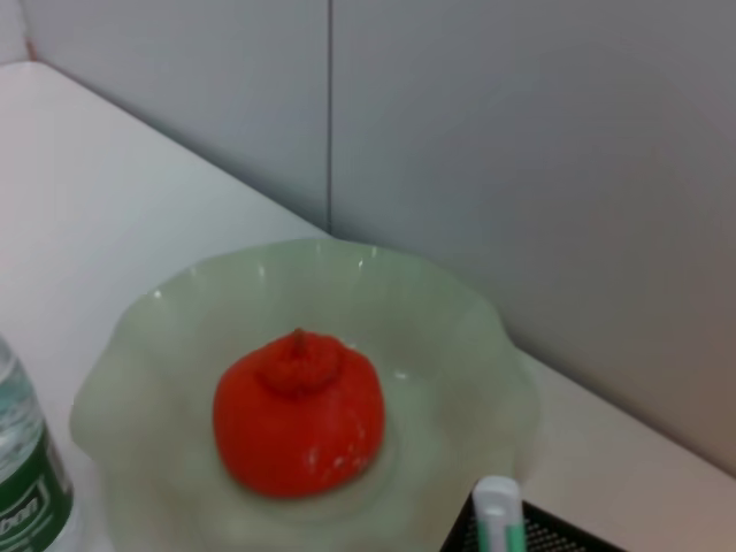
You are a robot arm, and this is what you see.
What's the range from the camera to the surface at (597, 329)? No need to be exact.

About 401 mm

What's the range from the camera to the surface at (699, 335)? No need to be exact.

About 357 mm

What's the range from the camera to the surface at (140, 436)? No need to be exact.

About 336 mm

